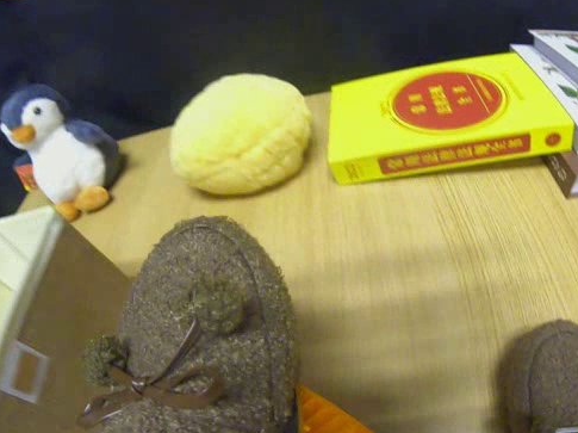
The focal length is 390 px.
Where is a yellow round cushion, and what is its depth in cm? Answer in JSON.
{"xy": [240, 133], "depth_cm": 37.6}
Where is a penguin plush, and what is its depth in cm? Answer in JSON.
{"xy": [61, 149], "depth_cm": 47.3}
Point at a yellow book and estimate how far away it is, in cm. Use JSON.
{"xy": [443, 118], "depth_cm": 36.7}
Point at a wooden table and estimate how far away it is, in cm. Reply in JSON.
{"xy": [432, 261], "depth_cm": 32.3}
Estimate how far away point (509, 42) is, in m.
0.469
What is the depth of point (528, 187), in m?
0.335
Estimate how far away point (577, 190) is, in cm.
30.2
